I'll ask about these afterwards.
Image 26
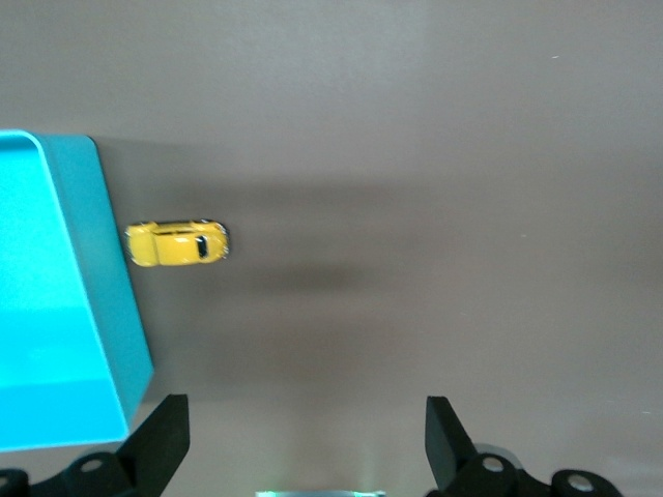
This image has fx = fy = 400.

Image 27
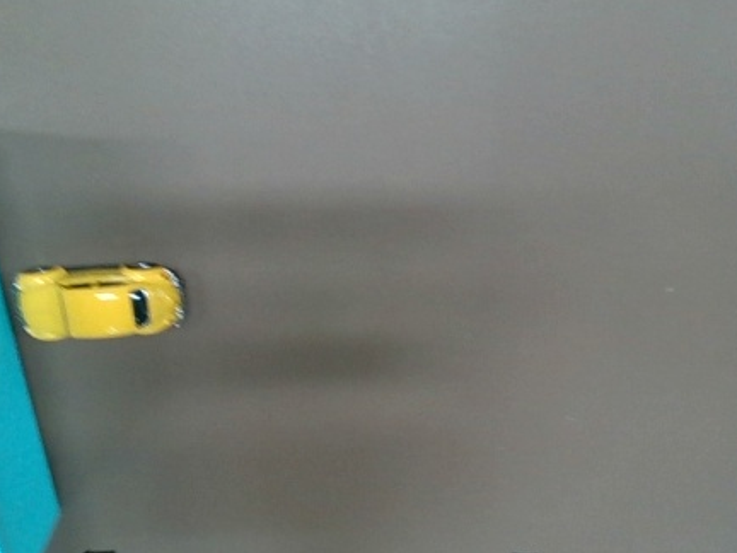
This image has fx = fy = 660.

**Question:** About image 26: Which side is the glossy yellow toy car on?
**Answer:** left

